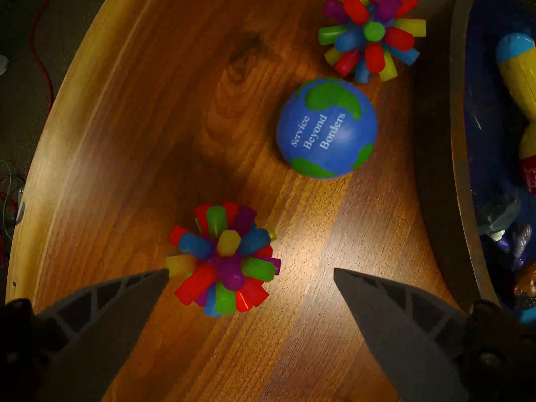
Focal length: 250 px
How long would a straight line from the tray at x=457, y=181 to the globe ball at x=327, y=129 be?
The estimated distance from the globe ball to the tray is 0.105 metres.
Can you estimate how wide the globe ball actually is?
The true width of the globe ball is 0.060 metres.
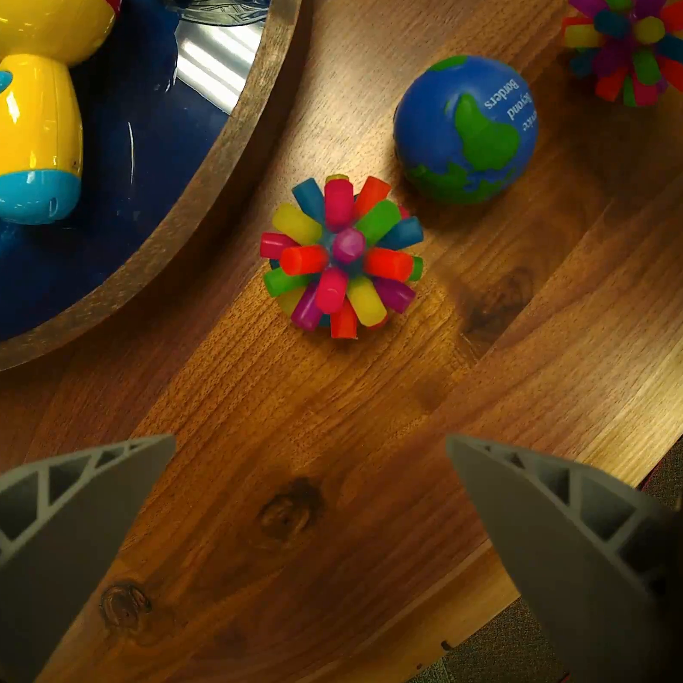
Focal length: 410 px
How long would a straight line from the yellow-red toy flashlight at x=28, y=93 to the round dark-rimmed tray at x=236, y=152 be?
The estimated distance from the round dark-rimmed tray to the yellow-red toy flashlight is 0.102 metres.
